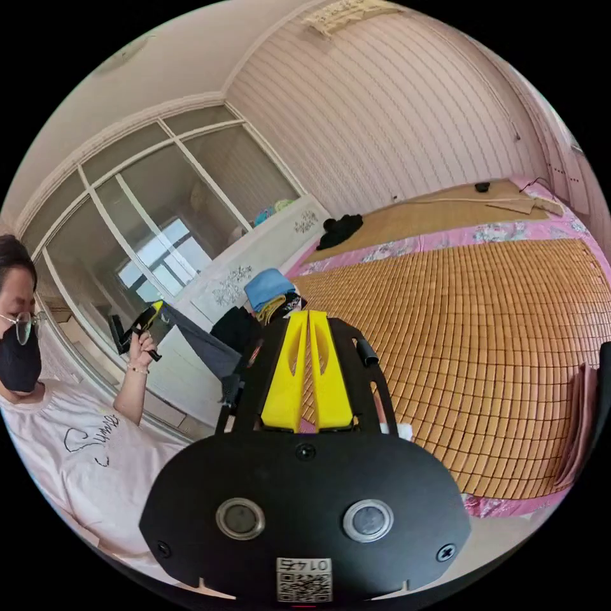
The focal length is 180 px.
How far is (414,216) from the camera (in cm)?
90.7

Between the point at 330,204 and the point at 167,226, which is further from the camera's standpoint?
the point at 330,204

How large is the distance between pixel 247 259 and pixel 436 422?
1380 mm

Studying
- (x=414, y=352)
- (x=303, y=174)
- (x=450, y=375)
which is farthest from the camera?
(x=303, y=174)

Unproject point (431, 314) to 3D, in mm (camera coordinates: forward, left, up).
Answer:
(418, -336, -4)

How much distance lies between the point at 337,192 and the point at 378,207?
0.43m

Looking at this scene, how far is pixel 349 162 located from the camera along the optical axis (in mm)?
1245

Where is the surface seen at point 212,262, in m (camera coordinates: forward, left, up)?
(1.142, 0.679, 0.355)

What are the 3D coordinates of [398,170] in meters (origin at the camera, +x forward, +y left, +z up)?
(1.090, -0.749, 1.168)

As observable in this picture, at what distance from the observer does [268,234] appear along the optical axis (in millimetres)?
1379

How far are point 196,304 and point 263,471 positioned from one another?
127.5cm

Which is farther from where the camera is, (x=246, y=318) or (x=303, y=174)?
(x=303, y=174)

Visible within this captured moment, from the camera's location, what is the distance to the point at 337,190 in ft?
4.94

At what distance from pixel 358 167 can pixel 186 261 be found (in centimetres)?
164.2

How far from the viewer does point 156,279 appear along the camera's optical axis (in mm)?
1004

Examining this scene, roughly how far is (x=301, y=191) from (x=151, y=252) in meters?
1.55

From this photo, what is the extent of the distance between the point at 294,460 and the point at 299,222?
1.74 meters

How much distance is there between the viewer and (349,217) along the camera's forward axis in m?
1.48

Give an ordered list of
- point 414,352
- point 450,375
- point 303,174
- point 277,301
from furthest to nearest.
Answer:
point 303,174 > point 277,301 > point 414,352 > point 450,375

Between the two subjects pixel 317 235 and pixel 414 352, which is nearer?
pixel 414 352

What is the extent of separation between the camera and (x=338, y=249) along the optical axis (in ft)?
3.97

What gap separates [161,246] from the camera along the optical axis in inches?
39.88

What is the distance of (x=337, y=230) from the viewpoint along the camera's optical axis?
1.40 m
